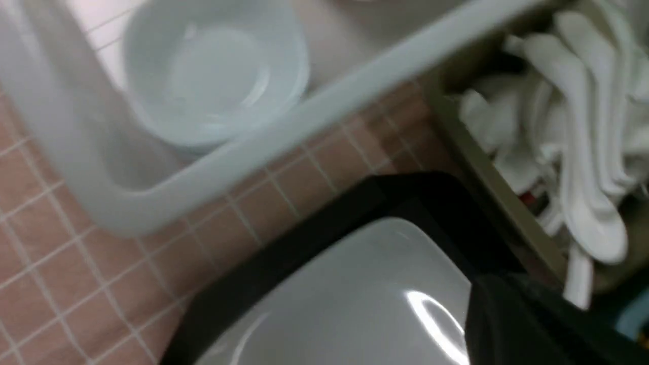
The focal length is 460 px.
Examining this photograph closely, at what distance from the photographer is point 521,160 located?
0.35 metres

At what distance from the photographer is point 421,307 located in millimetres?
382

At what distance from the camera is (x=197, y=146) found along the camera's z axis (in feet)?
1.00

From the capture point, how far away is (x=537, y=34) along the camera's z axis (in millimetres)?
346

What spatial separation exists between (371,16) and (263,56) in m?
0.13

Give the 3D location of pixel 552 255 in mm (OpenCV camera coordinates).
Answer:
(151, 44, 319)

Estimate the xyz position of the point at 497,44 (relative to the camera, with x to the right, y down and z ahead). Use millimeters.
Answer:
(131, -118, 370)

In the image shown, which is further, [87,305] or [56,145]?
[87,305]

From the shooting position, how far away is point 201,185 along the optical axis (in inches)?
10.05

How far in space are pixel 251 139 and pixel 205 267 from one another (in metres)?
0.16

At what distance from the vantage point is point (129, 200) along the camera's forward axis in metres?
0.25

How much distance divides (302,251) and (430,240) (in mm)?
109

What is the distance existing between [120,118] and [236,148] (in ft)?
0.54

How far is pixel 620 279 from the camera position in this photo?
33.1 cm

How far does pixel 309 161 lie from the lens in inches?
15.48

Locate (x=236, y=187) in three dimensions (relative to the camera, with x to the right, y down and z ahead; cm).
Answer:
(-8.1, -0.3, 38.4)

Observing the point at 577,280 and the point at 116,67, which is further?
the point at 116,67

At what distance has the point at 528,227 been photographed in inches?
12.70

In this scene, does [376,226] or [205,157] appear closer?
[205,157]

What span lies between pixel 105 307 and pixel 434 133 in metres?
0.31

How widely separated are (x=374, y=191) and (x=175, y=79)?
17.9 centimetres
